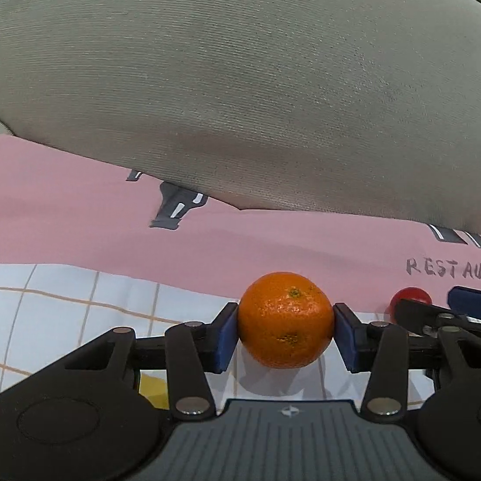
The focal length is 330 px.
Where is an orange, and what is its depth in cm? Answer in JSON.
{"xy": [284, 315], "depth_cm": 12.6}
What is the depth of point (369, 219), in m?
0.29
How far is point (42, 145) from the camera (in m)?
0.24
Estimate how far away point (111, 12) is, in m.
0.21
